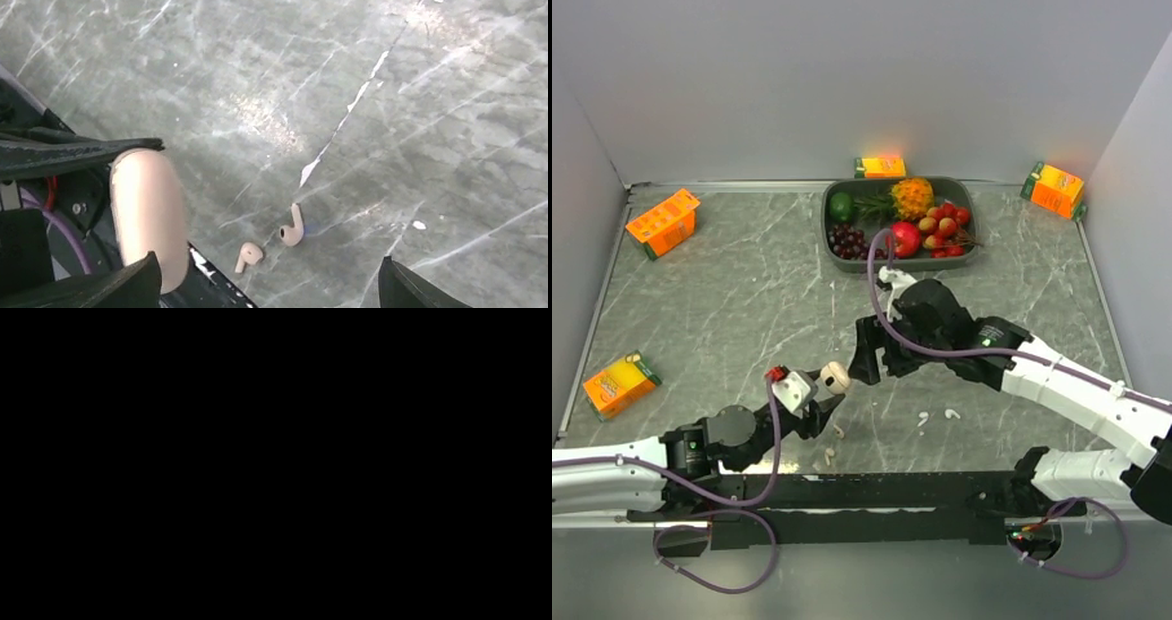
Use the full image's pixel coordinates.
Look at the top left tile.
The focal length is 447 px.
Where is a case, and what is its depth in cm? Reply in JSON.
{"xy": [152, 218], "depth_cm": 14.9}
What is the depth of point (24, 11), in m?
0.446
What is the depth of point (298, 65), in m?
0.319
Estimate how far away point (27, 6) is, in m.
0.442
